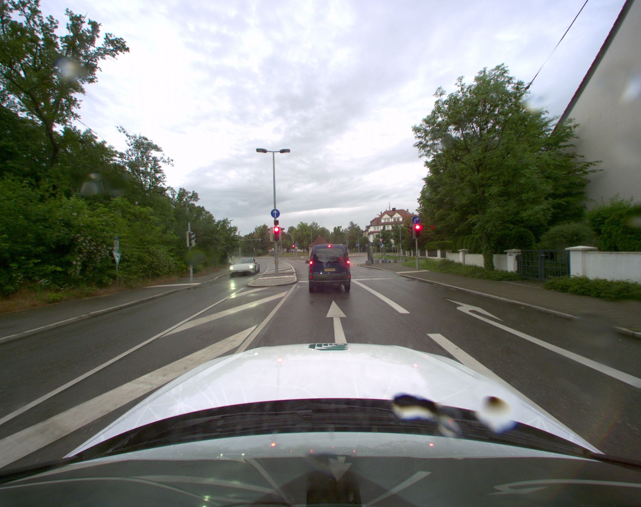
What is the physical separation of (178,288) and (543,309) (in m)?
14.2

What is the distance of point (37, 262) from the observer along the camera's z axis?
9277mm

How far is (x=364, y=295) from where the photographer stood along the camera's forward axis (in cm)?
831

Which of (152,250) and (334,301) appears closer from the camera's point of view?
(334,301)

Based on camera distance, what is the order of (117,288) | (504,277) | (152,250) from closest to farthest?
(504,277) → (117,288) → (152,250)

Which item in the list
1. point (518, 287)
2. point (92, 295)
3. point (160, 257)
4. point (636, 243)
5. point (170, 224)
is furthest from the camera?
point (170, 224)

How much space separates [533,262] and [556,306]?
5.96m

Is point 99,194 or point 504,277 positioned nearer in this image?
point 504,277

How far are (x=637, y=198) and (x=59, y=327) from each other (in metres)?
22.9

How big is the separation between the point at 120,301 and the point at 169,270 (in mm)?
9848

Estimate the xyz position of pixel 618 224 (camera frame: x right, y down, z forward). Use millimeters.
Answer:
(8583, -782, 7014)

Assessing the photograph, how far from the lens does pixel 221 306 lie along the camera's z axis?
739 cm

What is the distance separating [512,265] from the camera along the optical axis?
34.1ft

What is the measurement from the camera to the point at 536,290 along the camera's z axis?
7.73m

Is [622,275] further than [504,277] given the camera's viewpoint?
No

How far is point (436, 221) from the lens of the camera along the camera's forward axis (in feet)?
55.1

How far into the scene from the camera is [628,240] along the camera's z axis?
22.1ft

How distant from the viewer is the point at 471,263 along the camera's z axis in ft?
44.6

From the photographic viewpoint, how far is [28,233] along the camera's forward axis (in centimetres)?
950

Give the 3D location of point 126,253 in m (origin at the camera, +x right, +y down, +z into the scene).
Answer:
(-11.25, 0.10, 13.58)

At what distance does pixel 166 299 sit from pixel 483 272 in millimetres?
13977

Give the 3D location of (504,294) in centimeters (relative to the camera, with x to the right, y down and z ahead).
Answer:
(556, 130, 744)

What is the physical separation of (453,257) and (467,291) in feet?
27.1
